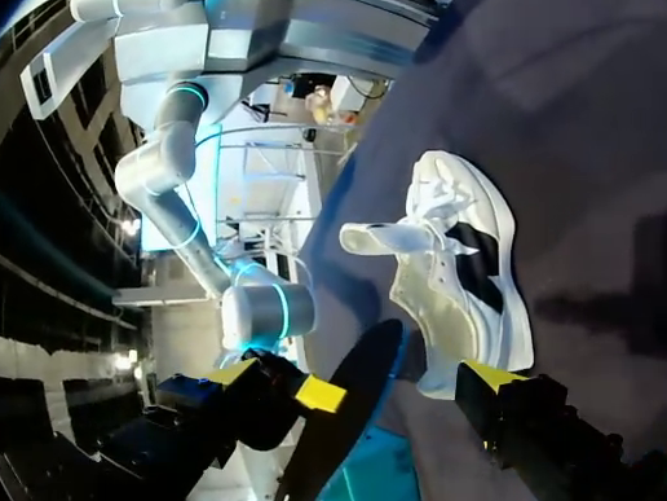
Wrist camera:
Operator: Could you estimate how far the point at <345, 337> is from the camera?
Robot: 27.5 inches
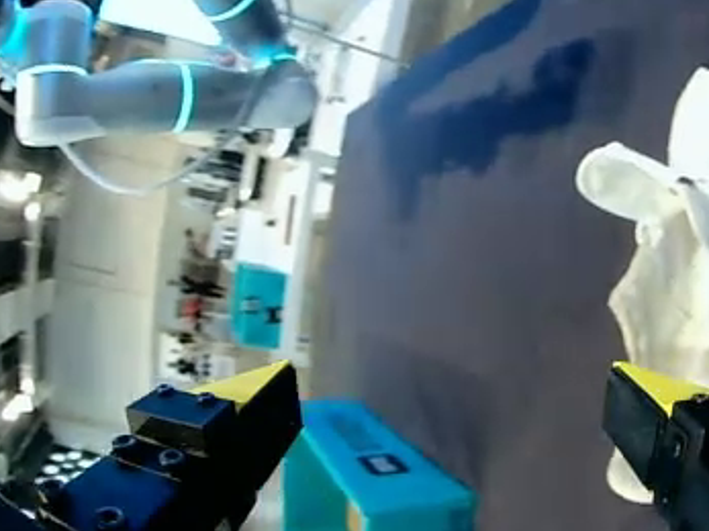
Operator: Could you estimate how far the point at <282, 315> is from the camera?
Robot: 61.6 inches
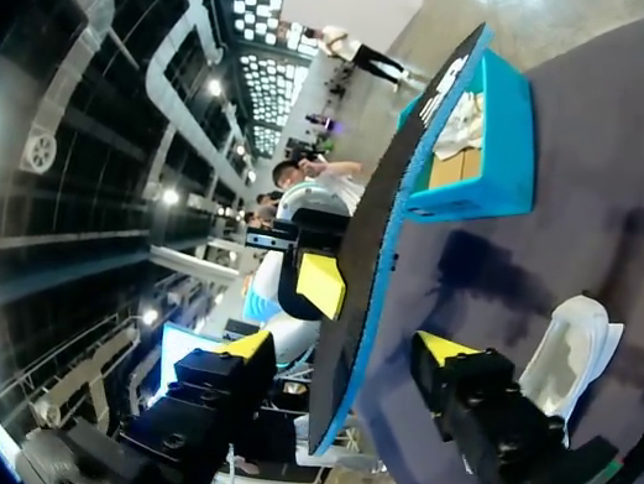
Operator: Could you estimate how far the point at <258, 131> is from the camera?
Robot: 286.6 inches
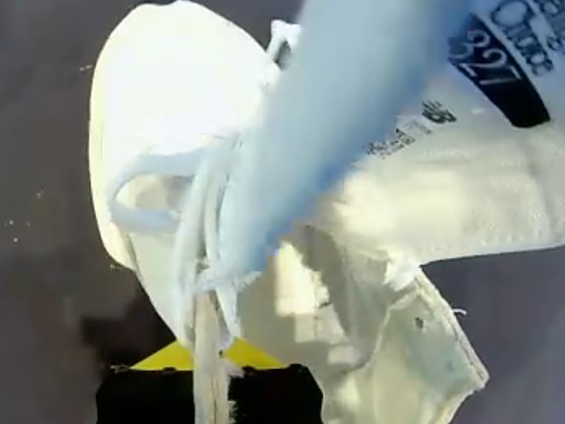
Operator: Could you estimate how far the point at <15, 345> is from the camera?
Robot: 5.8 inches
